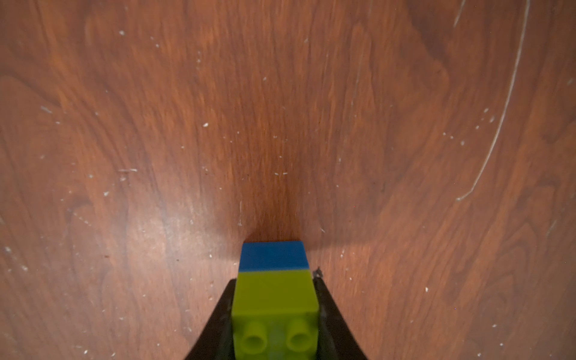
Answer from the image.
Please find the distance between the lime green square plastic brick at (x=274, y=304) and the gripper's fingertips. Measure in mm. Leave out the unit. 27
